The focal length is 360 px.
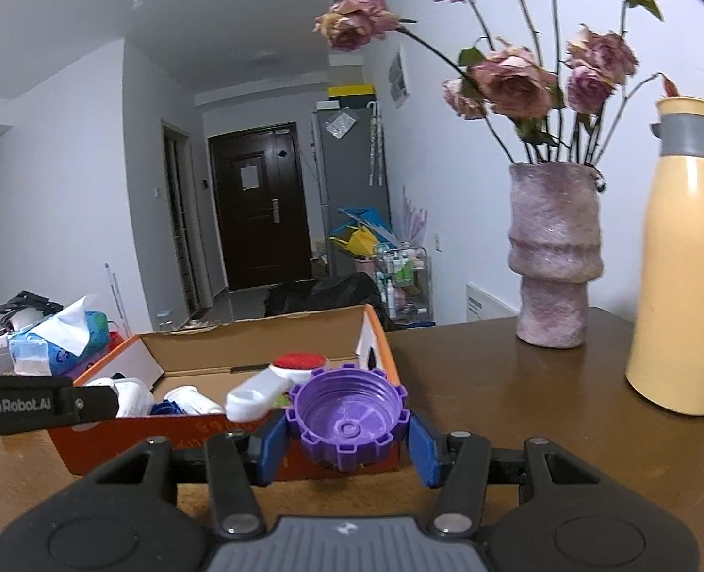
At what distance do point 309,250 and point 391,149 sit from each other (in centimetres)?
234.3

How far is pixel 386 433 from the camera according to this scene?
124mm

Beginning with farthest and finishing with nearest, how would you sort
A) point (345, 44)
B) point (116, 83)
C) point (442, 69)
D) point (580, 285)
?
point (116, 83)
point (442, 69)
point (580, 285)
point (345, 44)

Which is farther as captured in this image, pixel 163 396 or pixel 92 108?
pixel 92 108

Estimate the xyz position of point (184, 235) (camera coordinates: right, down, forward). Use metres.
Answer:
(-1.788, -0.587, 3.567)

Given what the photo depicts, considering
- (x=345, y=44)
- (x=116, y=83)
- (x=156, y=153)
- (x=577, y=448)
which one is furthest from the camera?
(x=156, y=153)

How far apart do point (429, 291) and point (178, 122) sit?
3.292 m

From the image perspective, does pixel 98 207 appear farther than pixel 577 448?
Yes

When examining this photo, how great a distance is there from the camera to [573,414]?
278mm

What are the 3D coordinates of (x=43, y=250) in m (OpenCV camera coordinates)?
(-2.559, -0.402, 2.187)

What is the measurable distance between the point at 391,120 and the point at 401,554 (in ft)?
8.832

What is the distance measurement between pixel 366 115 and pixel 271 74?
6.349 ft

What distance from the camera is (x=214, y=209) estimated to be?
4.434 metres

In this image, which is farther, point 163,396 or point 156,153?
point 156,153

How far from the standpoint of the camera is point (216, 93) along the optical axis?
391.2cm

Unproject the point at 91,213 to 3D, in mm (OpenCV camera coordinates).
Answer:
(-1990, -629, 2222)

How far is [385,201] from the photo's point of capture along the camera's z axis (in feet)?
9.650

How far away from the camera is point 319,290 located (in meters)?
1.508

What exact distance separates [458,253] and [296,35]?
9.372 feet

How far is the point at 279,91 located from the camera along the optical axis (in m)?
4.125

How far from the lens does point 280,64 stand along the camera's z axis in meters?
3.556

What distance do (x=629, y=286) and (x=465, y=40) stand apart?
102.8 centimetres

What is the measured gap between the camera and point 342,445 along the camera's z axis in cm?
11.7
